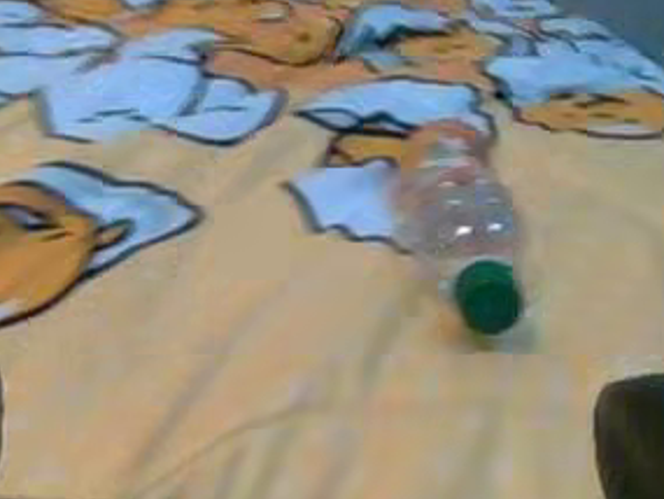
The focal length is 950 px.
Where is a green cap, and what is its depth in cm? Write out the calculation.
Position in the image: (485, 292)
Opposite edges: (475, 261), (499, 332)
Span in the image = √((499 − 475)² + (332 − 261)²) = 75 px
Real span ≈ 3.2 cm
Distance = focal length × real span ÷ span in the image = 950 × 3.2 ÷ 75 = 40.5 cm
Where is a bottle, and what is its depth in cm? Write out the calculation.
Position in the image: (455, 211)
Opposite edges: (408, 250), (513, 210)
Span in the image = √((513 − 408)² + (250 − 210)²) = 112 px
Real span ≈ 5.4 cm
Distance = focal length × real span ÷ span in the image = 950 × 5.4 ÷ 112 = 45.8 cm
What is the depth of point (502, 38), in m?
0.811
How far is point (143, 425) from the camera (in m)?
0.374
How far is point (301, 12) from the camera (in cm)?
90.1
